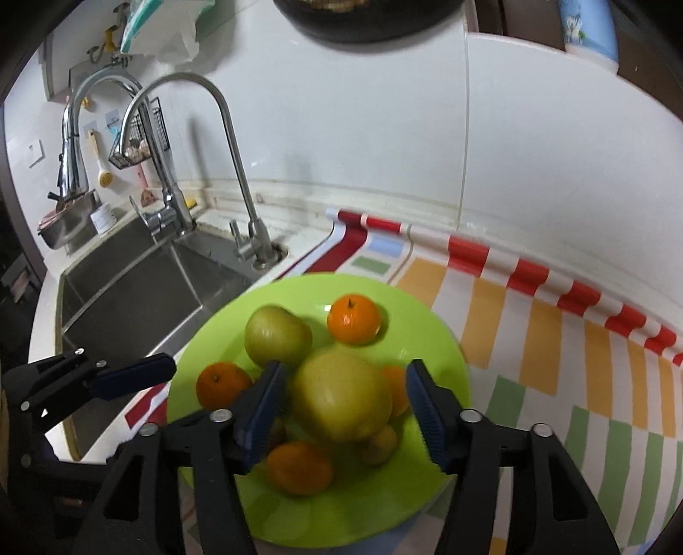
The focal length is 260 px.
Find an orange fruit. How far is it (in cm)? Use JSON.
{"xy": [354, 319], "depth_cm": 18.6}
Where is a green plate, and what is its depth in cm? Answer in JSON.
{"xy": [366, 501], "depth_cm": 11.1}
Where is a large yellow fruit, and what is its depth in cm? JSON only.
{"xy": [340, 394], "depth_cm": 11.0}
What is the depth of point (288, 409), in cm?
16.9
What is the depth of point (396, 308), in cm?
21.5
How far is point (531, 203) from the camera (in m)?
0.20
